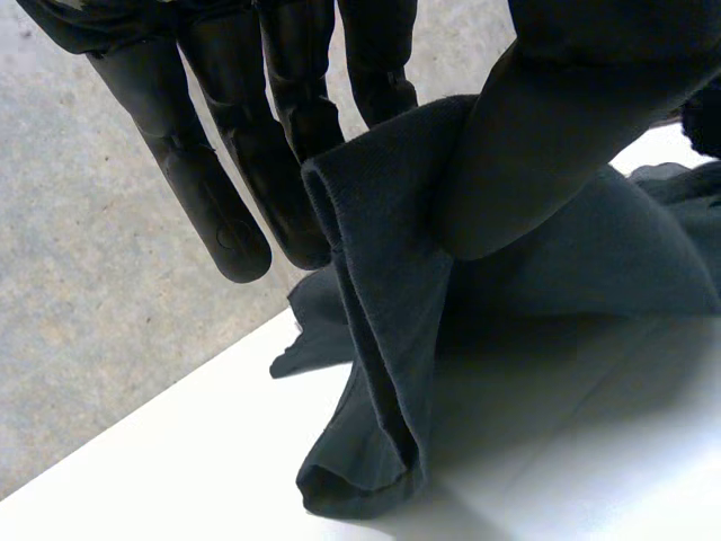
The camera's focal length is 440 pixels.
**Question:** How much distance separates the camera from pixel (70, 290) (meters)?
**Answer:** The camera is 0.587 meters from pixel (70, 290).

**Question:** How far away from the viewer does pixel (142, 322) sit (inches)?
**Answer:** Roughly 24.7 inches from the viewpoint.

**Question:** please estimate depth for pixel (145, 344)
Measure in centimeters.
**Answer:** Somewhere near 63.0 centimeters.

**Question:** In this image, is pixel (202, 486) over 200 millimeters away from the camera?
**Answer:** yep

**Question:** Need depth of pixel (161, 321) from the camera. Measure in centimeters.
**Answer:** 63.8 centimeters from the camera.

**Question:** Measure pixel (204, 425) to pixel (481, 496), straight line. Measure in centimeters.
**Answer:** My estimate is 31.4 centimeters.

